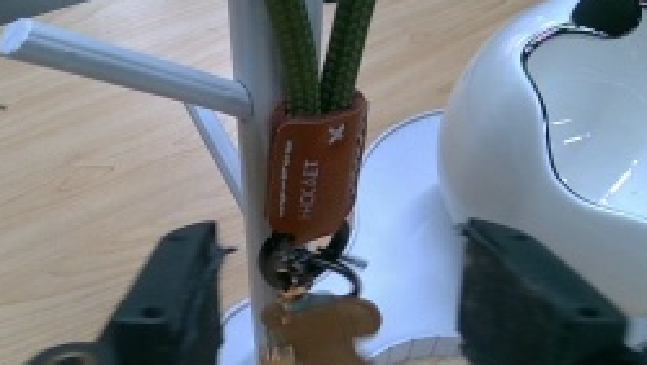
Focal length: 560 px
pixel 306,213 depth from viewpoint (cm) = 13.3
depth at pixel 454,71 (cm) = 40.0
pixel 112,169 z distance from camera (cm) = 30.4
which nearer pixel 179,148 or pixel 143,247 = pixel 143,247
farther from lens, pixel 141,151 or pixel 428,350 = pixel 141,151
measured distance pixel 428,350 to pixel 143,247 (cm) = 14.1
